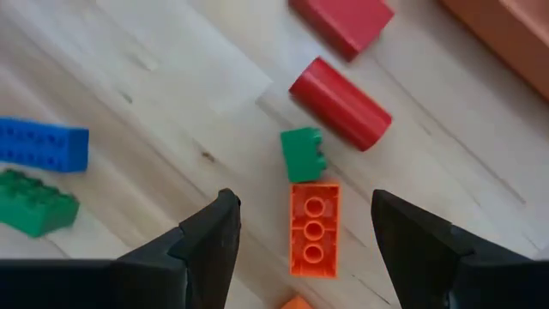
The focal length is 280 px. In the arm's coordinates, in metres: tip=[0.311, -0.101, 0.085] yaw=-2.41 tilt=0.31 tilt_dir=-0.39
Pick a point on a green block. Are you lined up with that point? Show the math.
Green block: at (302, 140)
Spot straight below the gripper: (310, 180)
Gap right in the image: about -0.004 m
Gap up in the image: about 0.024 m
Image right, in the arm's axes = (cos(yaw), sin(yaw)) = (cos(-2.41), sin(-2.41)) = (-0.744, -0.668)
Image up, in the arm's axes = (-sin(yaw), cos(yaw)) = (0.668, -0.744)
Move = gap right * image right + gap up * image up = -0.004 * (-0.744, -0.668) + 0.024 * (0.668, -0.744) = (0.019, -0.015) m
Target = tip + move = (0.311, -0.101) + (0.019, -0.015) = (0.330, -0.116) m
Distance to move = sqrt(0.019^2 + (-0.015)^2) = 0.024 m
Lined up (within 0.02 m)? 0.024 >= 0.02, so no
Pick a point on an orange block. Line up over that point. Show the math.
Orange block: at (315, 196)
Spot straight below the gripper: (310, 180)
Gap right in the image: about 0.003 m
Gap up in the image: about -0.012 m
Image right, in the arm's axes = (cos(yaw), sin(yaw)) = (cos(-2.41), sin(-2.41)) = (-0.744, -0.668)
Image up, in the arm's axes = (-sin(yaw), cos(yaw)) = (0.668, -0.744)
Move = gap right * image right + gap up * image up = 0.003 * (-0.744, -0.668) + (-0.012) * (0.668, -0.744) = (-0.010, 0.007) m
Target = tip + move = (0.311, -0.101) + (-0.010, 0.007) = (0.301, -0.094) m
Distance to move = sqrt((-0.010)^2 + 0.007^2) = 0.012 m
Lined up already (within 0.02 m)? 0.012 < 0.02, so yes
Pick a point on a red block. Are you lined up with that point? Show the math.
Red block: at (324, 93)
Spot straight below the gripper: (310, 180)
Gap right in the image: about 0.009 m
Gap up in the image: about 0.051 m
Image right, in the arm's axes = (cos(yaw), sin(yaw)) = (cos(-2.41), sin(-2.41)) = (-0.744, -0.668)
Image up, in the arm's axes = (-sin(yaw), cos(yaw)) = (0.668, -0.744)
Move = gap right * image right + gap up * image up = 0.009 * (-0.744, -0.668) + 0.051 * (0.668, -0.744) = (0.027, -0.044) m
Target = tip + move = (0.311, -0.101) + (0.027, -0.044) = (0.338, -0.145) m
Distance to move = sqrt(0.027^2 + (-0.044)^2) = 0.052 m
Lined up (within 0.02 m)? 0.052 >= 0.02, so no
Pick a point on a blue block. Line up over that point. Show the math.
Blue block: at (43, 146)
Spot straight below the gripper: (310, 180)
Gap right in the image: about -0.190 m
Gap up in the image: about 0.019 m
Image right, in the arm's axes = (cos(yaw), sin(yaw)) = (cos(-2.41), sin(-2.41)) = (-0.744, -0.668)
Image up, in the arm's axes = (-sin(yaw), cos(yaw)) = (0.668, -0.744)
Move = gap right * image right + gap up * image up = -0.190 * (-0.744, -0.668) + 0.019 * (0.668, -0.744) = (0.154, 0.113) m
Target = tip + move = (0.311, -0.101) + (0.154, 0.113) = (0.465, 0.012) m
Distance to move = sqrt(0.154^2 + 0.113^2) = 0.191 m
Lined up already (within 0.02 m)? 0.191 >= 0.02, so no
